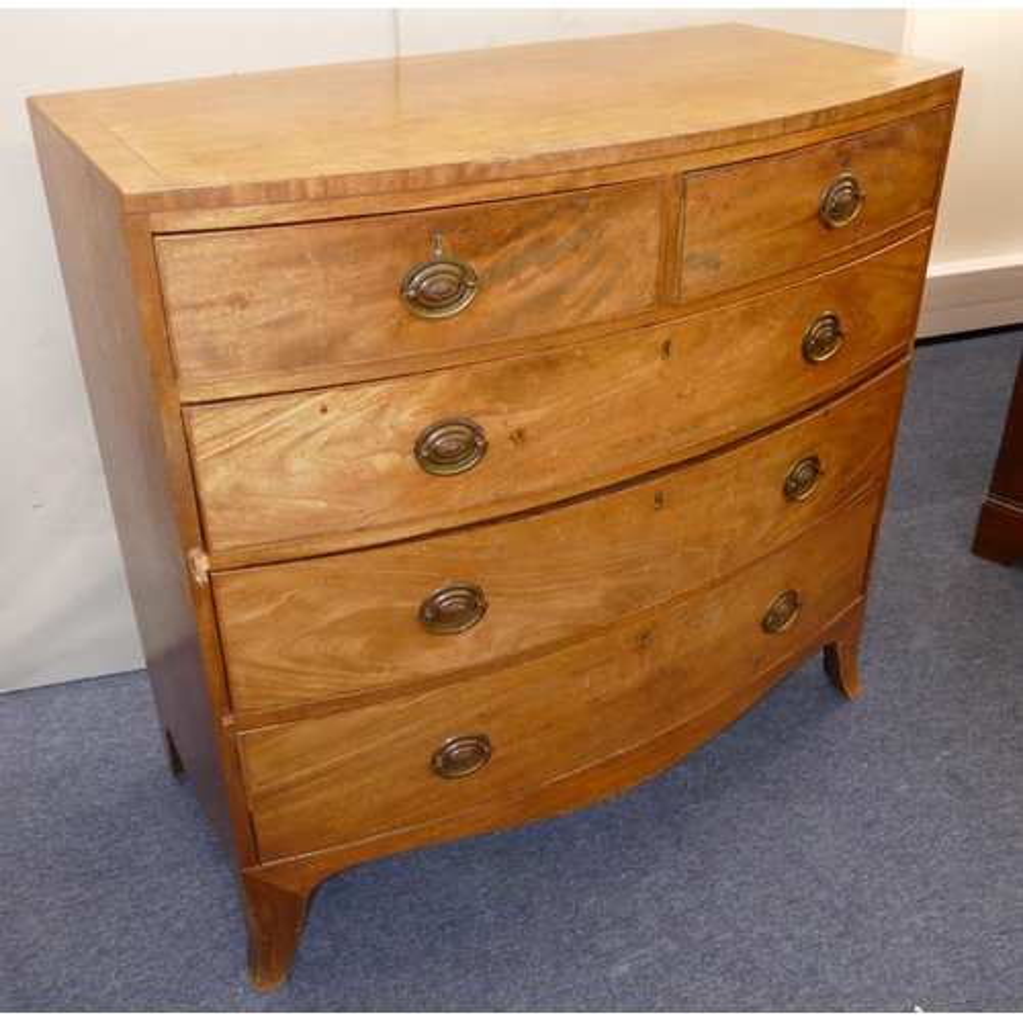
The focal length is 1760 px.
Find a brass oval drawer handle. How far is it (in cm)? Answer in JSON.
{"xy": [438, 285], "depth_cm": 186.6}
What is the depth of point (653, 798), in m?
2.593
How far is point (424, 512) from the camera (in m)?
1.999
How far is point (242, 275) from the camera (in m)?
1.796
